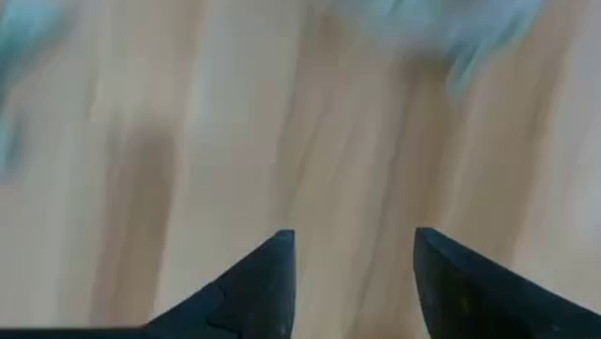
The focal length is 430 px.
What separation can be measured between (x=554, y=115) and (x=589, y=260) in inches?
3.27

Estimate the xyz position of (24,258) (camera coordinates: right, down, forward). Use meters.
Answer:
(-0.120, 0.039, 0.190)

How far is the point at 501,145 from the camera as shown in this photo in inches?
8.19

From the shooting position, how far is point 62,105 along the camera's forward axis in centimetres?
18.3

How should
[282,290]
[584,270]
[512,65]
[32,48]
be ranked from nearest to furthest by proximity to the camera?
1. [282,290]
2. [32,48]
3. [512,65]
4. [584,270]

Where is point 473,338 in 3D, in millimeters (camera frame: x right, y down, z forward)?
(30, 30, 73)

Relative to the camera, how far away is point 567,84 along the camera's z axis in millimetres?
208

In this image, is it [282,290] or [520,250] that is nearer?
[282,290]

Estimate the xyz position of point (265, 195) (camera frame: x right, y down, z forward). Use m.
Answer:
(-0.016, 0.012, 0.198)

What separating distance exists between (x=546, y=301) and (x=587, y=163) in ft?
0.614

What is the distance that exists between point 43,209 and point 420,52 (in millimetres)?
181

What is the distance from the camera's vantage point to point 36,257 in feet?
0.625

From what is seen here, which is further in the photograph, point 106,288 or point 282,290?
point 106,288

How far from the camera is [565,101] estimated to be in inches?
8.22

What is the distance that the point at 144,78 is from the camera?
185 mm

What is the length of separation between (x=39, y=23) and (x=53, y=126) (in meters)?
0.041

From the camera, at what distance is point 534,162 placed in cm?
21.1

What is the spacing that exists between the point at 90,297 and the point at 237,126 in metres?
0.101

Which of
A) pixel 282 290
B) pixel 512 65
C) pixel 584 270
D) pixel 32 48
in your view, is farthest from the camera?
pixel 584 270

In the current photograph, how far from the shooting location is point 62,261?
19.2cm

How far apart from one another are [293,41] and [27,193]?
0.131 meters

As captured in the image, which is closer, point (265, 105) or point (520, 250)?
point (265, 105)

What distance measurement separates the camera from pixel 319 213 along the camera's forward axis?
203mm
